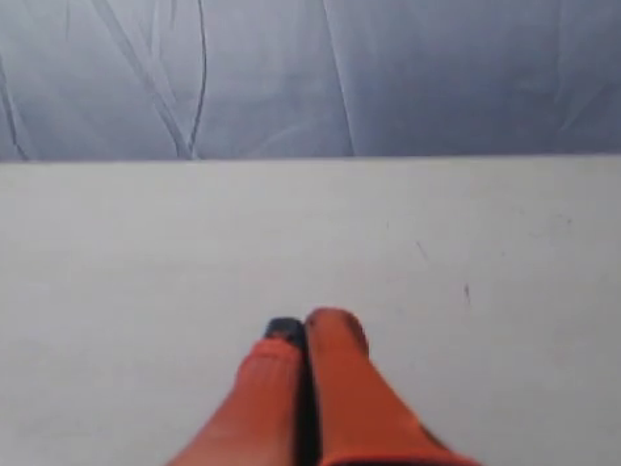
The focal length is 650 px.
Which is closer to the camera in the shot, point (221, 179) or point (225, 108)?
point (221, 179)

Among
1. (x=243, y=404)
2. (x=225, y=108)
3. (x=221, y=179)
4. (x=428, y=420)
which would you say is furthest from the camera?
(x=225, y=108)

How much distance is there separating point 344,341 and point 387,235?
506mm

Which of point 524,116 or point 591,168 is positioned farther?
point 524,116

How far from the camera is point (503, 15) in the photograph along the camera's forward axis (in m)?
0.670

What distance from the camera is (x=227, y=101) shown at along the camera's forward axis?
836 millimetres

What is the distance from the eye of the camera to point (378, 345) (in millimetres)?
517

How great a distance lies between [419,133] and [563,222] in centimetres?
26.2

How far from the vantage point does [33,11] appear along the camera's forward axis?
80.7cm

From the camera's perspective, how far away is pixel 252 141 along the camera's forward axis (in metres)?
0.873

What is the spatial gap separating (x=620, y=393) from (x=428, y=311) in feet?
0.477

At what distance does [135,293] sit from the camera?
1.997ft

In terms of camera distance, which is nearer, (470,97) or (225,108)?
(470,97)

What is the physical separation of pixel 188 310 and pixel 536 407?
0.968 ft

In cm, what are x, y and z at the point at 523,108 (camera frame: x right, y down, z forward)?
(24.3, -14.3, 74.0)

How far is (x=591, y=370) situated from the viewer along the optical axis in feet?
1.540

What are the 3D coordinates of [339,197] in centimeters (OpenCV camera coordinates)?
(2.9, -3.6, 65.7)

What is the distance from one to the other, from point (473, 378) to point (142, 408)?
253 mm

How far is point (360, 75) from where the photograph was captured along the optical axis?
76.0cm

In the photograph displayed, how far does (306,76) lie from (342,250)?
275 millimetres

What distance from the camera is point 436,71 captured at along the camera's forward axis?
0.732 m

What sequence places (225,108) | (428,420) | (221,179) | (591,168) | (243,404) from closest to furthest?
1. (243,404)
2. (428,420)
3. (591,168)
4. (221,179)
5. (225,108)

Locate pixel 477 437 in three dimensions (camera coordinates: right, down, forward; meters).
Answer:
(0.112, 0.137, 0.449)
